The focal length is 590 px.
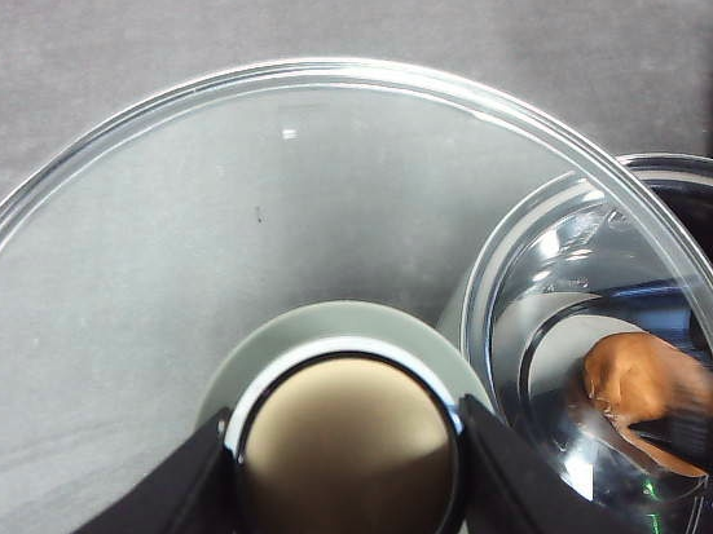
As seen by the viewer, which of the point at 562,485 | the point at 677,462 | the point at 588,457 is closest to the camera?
the point at 562,485

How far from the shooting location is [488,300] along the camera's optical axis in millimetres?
296

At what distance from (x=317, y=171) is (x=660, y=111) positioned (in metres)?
0.30

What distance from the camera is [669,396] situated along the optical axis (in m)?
0.34

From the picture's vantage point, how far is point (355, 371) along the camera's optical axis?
11.0cm

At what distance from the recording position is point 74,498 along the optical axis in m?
0.40

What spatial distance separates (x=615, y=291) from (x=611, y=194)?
0.25 meters

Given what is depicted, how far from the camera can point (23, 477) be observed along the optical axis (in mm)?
406

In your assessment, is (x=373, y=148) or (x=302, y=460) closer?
(x=302, y=460)

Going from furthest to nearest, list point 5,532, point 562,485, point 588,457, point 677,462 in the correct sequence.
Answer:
point 5,532 → point 588,457 → point 677,462 → point 562,485

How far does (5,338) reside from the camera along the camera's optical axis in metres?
0.44

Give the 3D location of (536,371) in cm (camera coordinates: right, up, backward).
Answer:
(11.8, -6.9, -38.5)

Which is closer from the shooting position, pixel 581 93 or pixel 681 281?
pixel 681 281

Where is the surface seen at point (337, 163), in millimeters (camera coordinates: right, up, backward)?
(-16, 88, -499)

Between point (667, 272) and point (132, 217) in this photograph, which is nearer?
point (667, 272)

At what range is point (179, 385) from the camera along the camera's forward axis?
0.42 m

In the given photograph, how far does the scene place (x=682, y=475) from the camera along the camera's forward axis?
1.064 feet

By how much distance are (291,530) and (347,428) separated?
0.063 feet

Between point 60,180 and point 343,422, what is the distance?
11.4 centimetres

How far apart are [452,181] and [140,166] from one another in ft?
0.87

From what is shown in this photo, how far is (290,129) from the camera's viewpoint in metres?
0.51

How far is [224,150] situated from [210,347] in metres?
0.18

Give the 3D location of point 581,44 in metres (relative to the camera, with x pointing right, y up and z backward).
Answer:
(0.210, 0.208, -0.554)
